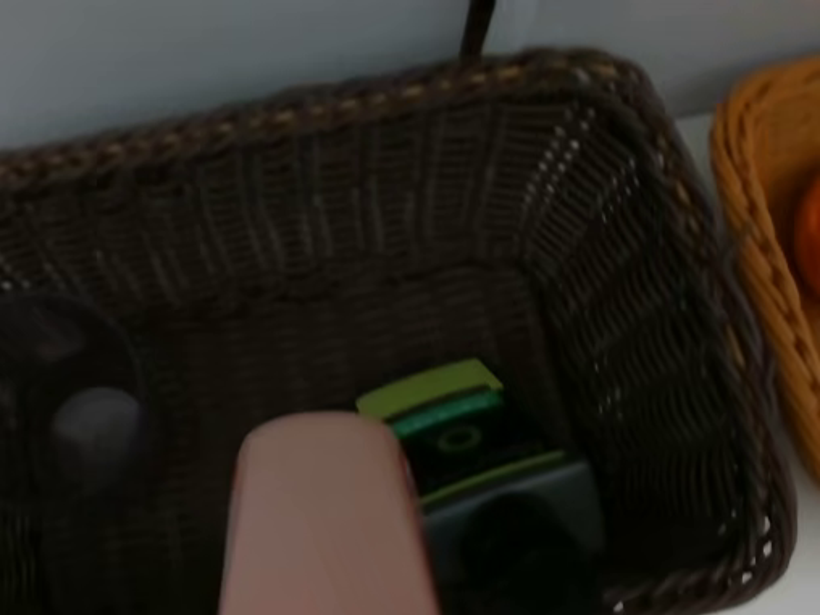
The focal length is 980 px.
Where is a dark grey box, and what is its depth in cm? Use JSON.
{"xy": [499, 483], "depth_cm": 35.2}
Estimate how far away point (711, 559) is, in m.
0.333
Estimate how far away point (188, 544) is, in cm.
43.2
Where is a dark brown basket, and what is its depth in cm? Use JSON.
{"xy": [691, 210], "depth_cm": 34.8}
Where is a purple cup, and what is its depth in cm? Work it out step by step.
Position in the image: (37, 404)
Endpoints: (24, 294), (47, 506)
Span in pixels = sqrt((47 - 24)**2 + (506 - 294)**2) = 213 px
True span ~ 9.5 cm
Distance from the camera = focal length * true span / span in pixels = 980 * 9.5 / 213 = 43.7 cm
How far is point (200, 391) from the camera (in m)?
0.448
